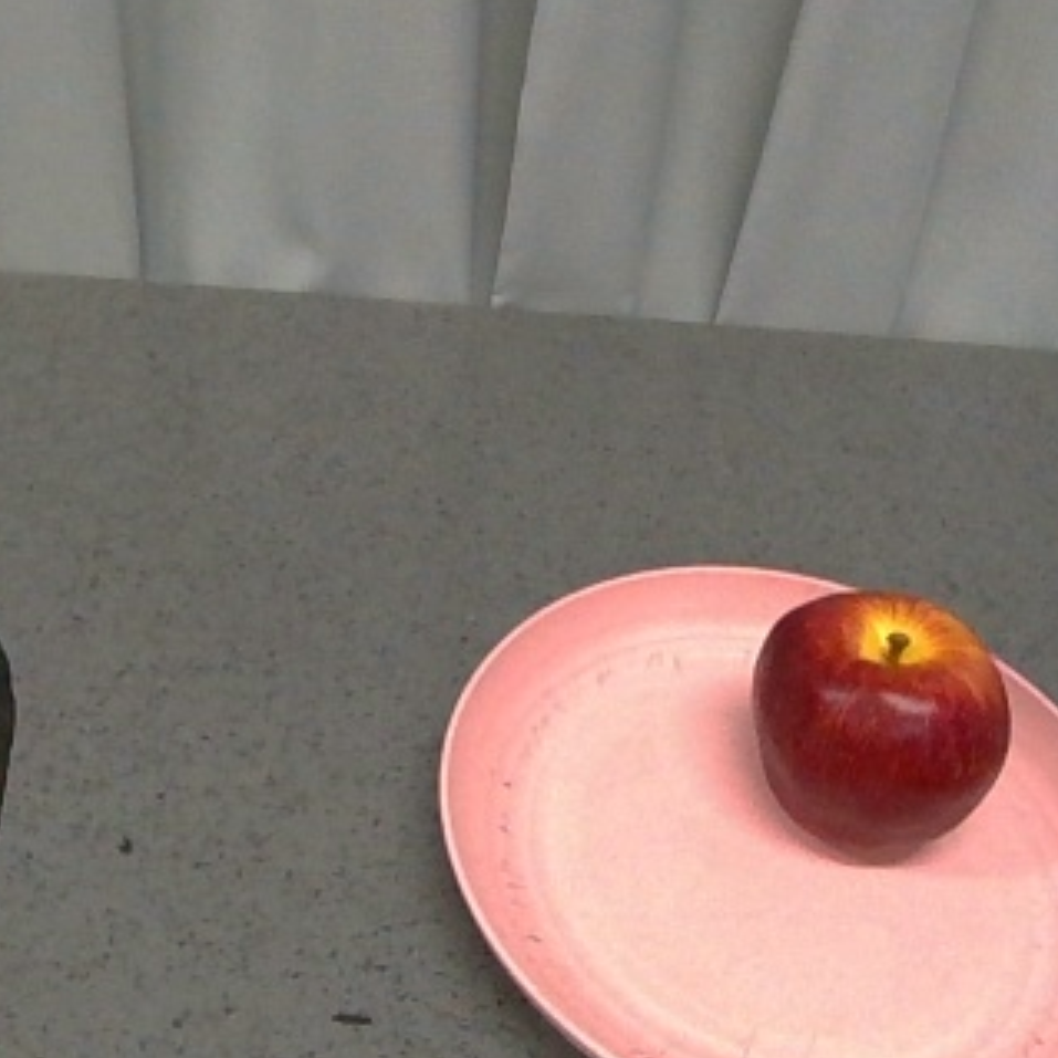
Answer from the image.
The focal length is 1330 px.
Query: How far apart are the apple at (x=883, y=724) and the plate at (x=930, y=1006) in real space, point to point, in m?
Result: about 0.083 metres
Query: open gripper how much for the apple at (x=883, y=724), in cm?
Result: about 7.5 centimetres
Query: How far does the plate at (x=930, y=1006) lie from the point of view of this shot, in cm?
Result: about 38.7 centimetres
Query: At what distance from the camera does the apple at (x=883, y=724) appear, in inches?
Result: about 15.6 inches
